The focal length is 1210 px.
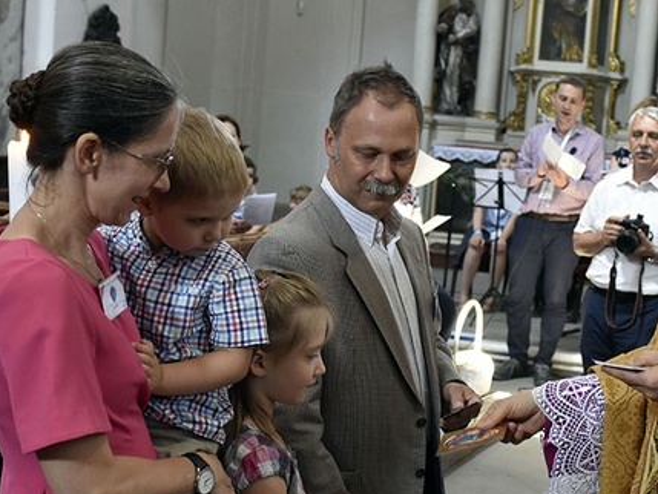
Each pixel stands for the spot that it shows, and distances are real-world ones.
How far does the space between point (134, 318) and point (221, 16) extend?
14328 millimetres

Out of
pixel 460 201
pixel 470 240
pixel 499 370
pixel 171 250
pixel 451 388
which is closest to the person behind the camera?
pixel 171 250

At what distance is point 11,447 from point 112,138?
0.48 meters

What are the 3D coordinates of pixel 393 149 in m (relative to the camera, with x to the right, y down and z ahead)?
(0.14, -0.21, 2.57)

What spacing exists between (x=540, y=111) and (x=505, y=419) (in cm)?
1246

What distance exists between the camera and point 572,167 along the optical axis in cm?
832

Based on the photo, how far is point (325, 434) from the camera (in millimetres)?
2527

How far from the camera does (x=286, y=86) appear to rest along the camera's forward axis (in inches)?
643

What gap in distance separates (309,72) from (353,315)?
45.9 ft

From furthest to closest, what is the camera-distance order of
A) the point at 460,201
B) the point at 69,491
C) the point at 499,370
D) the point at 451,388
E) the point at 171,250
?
the point at 460,201 > the point at 499,370 > the point at 451,388 > the point at 171,250 > the point at 69,491

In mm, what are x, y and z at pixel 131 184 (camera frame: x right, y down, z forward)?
(-296, -93, 1848)

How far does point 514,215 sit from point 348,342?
7695mm

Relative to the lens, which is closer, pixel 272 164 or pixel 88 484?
pixel 88 484

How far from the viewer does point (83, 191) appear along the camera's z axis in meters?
1.85

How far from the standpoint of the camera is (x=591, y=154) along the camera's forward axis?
885 cm

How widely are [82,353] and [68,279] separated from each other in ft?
0.35

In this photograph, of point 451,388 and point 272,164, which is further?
point 272,164

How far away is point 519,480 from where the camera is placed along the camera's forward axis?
5.94 meters

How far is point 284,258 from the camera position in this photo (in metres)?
2.48

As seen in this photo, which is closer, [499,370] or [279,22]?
[499,370]

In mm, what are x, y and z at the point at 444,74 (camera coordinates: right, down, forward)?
(1442, -2161, 15131)

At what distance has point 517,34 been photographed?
49.5 ft

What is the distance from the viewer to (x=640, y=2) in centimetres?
1456
